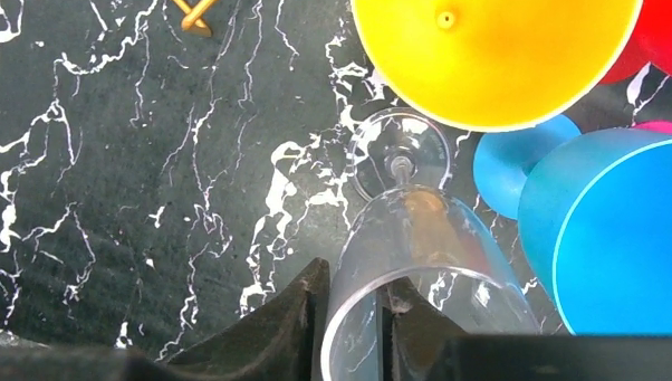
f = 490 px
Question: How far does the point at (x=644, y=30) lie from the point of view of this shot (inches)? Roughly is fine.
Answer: 7

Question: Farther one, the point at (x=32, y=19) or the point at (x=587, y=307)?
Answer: point at (x=32, y=19)

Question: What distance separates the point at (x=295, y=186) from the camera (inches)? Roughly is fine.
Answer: 13

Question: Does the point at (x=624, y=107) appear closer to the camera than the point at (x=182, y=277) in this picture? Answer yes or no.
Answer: yes

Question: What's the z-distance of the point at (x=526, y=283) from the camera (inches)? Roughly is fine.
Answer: 13

